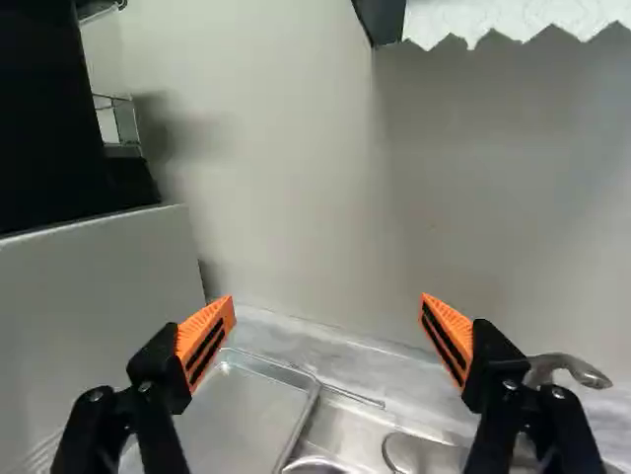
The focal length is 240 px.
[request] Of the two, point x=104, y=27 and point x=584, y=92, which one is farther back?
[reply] point x=104, y=27
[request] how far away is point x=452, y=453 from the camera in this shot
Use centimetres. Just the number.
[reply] 32
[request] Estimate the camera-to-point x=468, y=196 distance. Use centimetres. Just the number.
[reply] 30
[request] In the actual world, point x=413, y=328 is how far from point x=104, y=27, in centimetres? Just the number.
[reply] 67
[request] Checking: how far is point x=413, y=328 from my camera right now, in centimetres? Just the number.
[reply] 39
